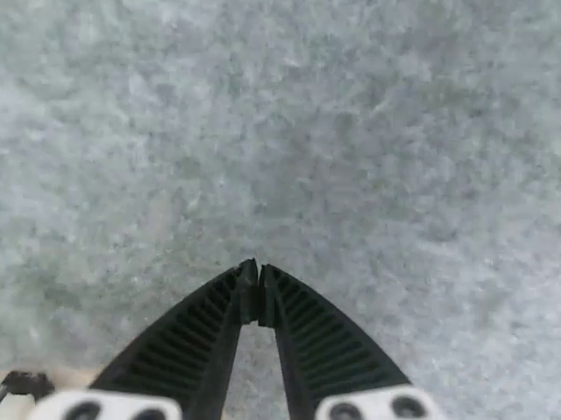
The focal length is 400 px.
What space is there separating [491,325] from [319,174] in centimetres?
9.8

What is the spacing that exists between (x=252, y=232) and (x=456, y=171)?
7.6 centimetres

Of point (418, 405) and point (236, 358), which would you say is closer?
point (418, 405)

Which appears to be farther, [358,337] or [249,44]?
[249,44]

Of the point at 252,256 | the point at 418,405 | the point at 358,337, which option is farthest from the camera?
the point at 252,256

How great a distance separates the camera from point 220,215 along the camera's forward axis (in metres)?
0.141

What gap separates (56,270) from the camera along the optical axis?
0.143 meters

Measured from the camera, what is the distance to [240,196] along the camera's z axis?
139 millimetres

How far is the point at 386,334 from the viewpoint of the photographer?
6.35 inches

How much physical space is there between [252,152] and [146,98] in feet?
0.124

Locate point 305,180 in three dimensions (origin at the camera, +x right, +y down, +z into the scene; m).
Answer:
(0.010, -0.009, 0.139)

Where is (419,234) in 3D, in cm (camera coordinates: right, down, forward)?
(5.3, 1.0, 14.9)

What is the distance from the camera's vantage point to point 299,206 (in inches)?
5.59

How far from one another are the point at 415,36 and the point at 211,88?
0.067m

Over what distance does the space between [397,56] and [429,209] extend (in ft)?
0.181

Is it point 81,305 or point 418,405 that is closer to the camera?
point 418,405

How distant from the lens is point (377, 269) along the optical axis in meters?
0.152

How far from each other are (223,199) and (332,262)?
4.8 cm

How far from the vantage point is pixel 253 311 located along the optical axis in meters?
0.119

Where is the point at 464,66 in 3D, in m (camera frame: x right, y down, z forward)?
(0.062, -0.046, 0.132)

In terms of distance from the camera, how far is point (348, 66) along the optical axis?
5.07 inches

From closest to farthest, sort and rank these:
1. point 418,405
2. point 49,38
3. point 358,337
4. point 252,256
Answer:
1. point 418,405
2. point 358,337
3. point 49,38
4. point 252,256

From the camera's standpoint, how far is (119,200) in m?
0.136
